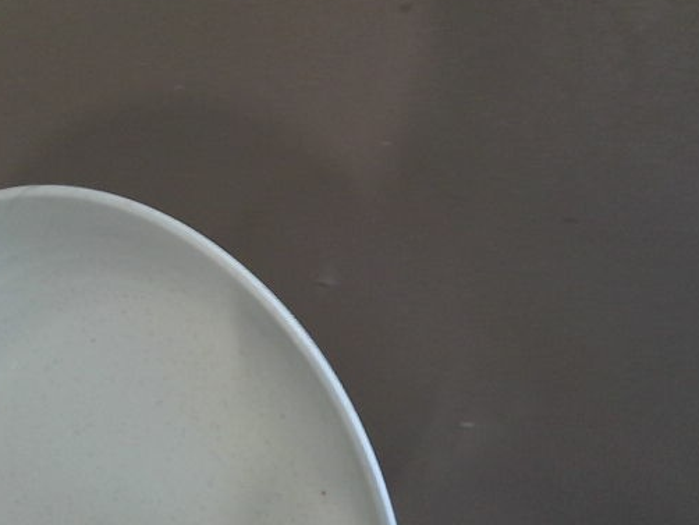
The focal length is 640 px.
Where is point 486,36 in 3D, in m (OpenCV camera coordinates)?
(0.042, -0.069, 0.195)

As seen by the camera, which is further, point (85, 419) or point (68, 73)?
point (68, 73)

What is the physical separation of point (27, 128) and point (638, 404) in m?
0.23

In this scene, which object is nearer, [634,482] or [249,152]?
[634,482]

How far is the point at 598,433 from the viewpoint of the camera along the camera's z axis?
191 millimetres

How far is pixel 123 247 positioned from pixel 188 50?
0.243 ft

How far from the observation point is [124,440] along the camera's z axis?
0.20 m

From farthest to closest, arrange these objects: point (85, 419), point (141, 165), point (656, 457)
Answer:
point (141, 165)
point (85, 419)
point (656, 457)

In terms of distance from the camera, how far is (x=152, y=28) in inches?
8.90

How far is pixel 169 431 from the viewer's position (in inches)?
7.92

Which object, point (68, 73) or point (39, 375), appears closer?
point (39, 375)

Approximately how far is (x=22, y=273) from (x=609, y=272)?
7.11 inches

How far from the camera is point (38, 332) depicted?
0.684 ft

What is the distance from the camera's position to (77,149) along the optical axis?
9.33 inches

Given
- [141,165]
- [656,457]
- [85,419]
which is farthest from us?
[141,165]

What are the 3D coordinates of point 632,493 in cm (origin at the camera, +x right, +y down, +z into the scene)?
(8.3, 6.7, 18.9)

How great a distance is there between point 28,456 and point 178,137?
0.390ft

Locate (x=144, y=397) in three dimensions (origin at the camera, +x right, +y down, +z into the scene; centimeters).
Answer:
(-6.5, 4.3, 20.3)

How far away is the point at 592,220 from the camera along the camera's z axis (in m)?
0.19

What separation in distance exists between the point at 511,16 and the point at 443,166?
0.160ft

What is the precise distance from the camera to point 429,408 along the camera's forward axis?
0.670ft

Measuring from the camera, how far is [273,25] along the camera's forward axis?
21.4 cm
